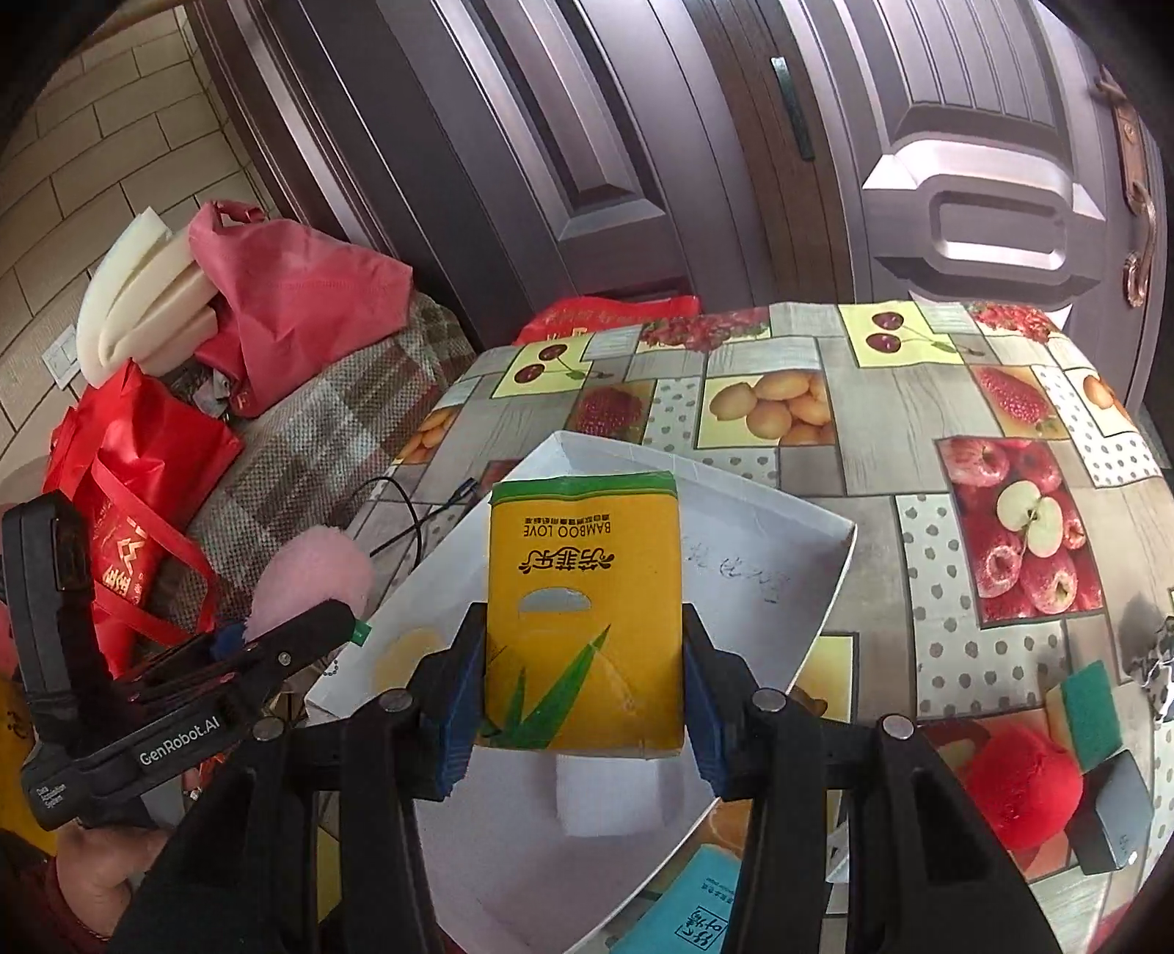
from the camera's view, the yellow tissue pack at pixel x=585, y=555 is, relative to the pink plush toy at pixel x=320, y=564, on the right.
the pink plush toy is the destination; in depth from the camera, the yellow tissue pack goes farther
